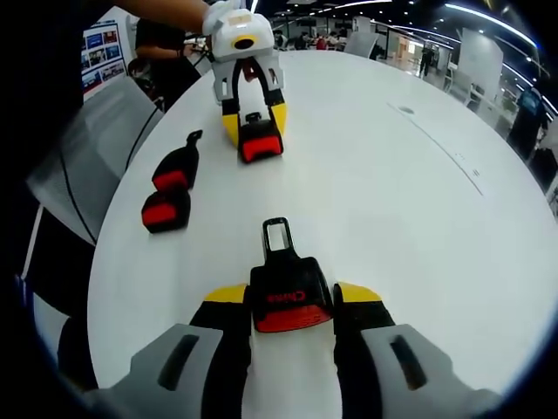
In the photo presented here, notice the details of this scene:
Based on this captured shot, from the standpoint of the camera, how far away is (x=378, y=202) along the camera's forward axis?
164 millimetres

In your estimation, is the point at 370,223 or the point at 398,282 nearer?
the point at 398,282

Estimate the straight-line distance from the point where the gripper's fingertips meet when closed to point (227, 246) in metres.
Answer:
0.064

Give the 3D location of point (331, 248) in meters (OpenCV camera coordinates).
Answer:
(0.038, 0.035, 0.141)

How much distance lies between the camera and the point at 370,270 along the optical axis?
0.412ft

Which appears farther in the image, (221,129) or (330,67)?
(330,67)

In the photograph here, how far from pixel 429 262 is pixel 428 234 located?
0.030 m

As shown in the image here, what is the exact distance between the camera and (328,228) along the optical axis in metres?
0.153

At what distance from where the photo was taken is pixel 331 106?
313mm

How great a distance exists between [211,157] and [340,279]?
21.7 cm

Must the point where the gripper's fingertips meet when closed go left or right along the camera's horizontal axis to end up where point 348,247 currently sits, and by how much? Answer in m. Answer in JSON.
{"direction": "right", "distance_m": 0.047}

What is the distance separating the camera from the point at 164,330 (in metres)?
0.101

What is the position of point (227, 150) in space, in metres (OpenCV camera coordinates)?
(-0.081, -0.076, 0.242)

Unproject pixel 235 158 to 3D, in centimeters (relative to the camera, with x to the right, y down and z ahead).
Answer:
(-6.3, -6.0, 22.7)

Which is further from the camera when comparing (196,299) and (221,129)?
(221,129)

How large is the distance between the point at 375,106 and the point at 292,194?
30.3 centimetres

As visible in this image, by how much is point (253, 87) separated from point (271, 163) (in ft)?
1.247

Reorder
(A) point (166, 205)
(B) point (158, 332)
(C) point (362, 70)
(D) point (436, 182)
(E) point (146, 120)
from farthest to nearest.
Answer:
(C) point (362, 70), (E) point (146, 120), (D) point (436, 182), (A) point (166, 205), (B) point (158, 332)

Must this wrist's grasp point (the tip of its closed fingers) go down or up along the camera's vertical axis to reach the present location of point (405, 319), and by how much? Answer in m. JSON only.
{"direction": "down", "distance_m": 0.024}

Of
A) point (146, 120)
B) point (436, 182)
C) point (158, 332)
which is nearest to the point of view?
point (158, 332)

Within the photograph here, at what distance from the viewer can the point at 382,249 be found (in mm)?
135

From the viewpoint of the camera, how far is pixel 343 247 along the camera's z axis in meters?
0.141

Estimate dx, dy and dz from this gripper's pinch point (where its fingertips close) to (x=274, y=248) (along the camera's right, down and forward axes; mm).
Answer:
(-12, -28, 16)

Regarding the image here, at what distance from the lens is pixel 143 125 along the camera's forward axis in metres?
0.380

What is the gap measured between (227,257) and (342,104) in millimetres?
347

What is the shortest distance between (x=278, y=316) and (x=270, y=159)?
17.5 cm

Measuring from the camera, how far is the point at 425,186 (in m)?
0.173
